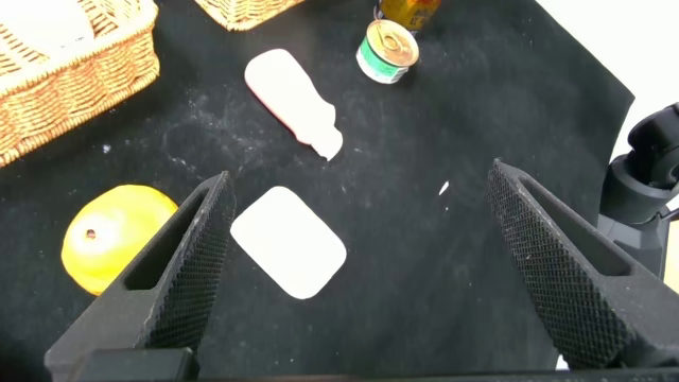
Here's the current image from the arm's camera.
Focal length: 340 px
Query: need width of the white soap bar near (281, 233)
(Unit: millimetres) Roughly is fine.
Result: I'd put it at 88 mm.
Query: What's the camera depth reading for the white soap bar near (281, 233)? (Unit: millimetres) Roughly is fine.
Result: 279 mm from the camera.
